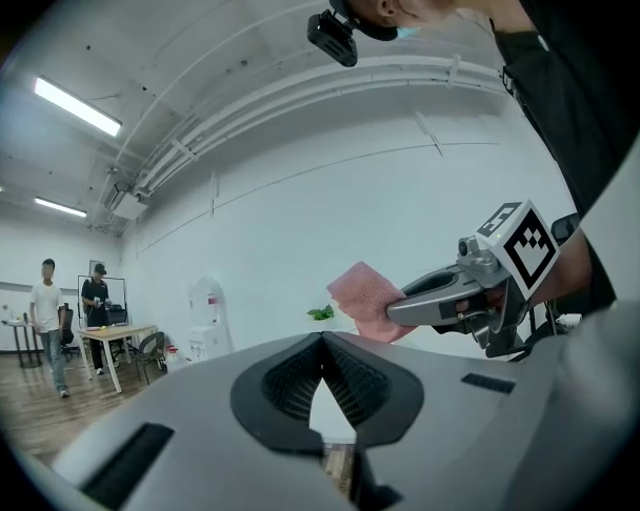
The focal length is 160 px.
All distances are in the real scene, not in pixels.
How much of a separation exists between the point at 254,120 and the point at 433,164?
178.8cm

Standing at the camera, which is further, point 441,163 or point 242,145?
point 242,145

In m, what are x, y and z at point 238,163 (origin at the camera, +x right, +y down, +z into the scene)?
(-1.012, -1.154, 1.694)

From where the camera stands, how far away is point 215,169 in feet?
5.89

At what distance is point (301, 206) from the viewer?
137.8cm

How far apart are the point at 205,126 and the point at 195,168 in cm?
114.4

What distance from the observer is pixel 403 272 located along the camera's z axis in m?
1.11

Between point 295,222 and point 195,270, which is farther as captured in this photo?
point 195,270

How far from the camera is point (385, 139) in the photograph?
1299mm

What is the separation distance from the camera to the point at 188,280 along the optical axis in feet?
5.28

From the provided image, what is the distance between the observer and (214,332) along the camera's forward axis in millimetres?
1222

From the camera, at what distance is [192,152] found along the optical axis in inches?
53.37

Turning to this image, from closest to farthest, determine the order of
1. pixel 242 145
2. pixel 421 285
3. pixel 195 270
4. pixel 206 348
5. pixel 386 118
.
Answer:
pixel 421 285 < pixel 206 348 < pixel 386 118 < pixel 195 270 < pixel 242 145

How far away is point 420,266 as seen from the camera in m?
1.08

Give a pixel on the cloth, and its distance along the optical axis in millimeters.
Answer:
[365, 299], 184 millimeters

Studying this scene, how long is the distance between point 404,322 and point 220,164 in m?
2.55

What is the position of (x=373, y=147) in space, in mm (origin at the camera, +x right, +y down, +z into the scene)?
(507, -1032, 1312)

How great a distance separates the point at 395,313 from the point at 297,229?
126.0 cm
